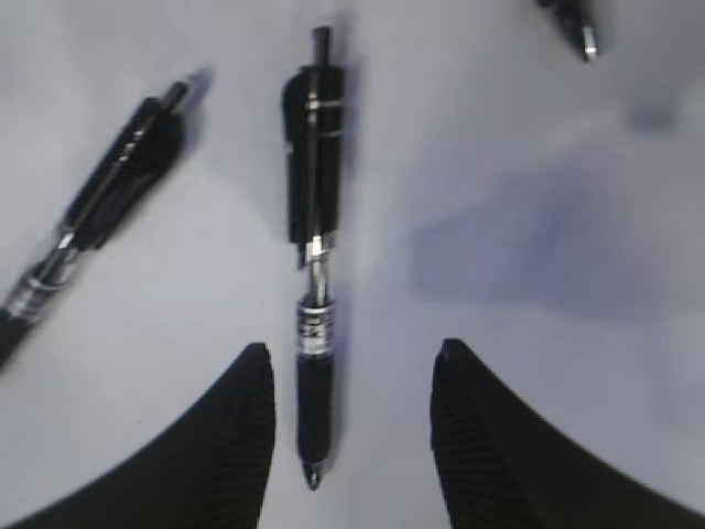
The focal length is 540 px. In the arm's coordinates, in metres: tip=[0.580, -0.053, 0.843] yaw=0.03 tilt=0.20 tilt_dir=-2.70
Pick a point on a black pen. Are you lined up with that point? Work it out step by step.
Black pen: pixel (314, 331)
Going straight down, the gripper lands at: (372, 260)
Error right in the image ≈ -0.016 m
Error up in the image ≈ -0.020 m
Image right, in the arm's axes = (cos(yaw), sin(yaw)) = (cos(0.03), sin(0.03)) = (1.000, 0.030)
Image up, in the arm's axes = (-sin(yaw), cos(yaw)) = (-0.030, 1.000)
Move = error right * image right + error up * image up = -0.016 * (1.000, 0.030) + (-0.020) * (-0.030, 1.000) = (-0.015, -0.020) m
Goal = tip + move = (0.580, -0.053) + (-0.015, -0.020) = (0.565, -0.073) m
Length of the move = sqrt((-0.015)^2 + (-0.020)^2) = 0.025 m
Lined up (within 0.02 m)? 0.025 >= 0.02, so no
